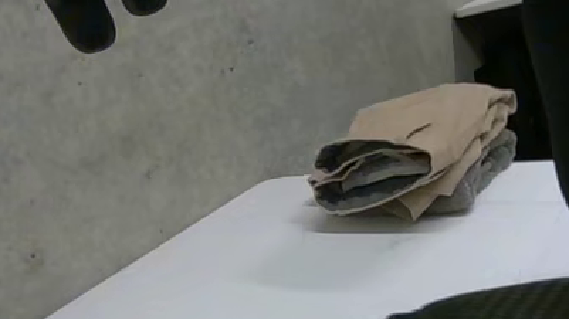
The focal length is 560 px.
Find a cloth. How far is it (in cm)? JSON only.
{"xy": [409, 148], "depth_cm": 57.6}
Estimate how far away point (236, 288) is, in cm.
61.5
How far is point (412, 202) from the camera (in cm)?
61.9
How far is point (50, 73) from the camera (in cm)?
72.2
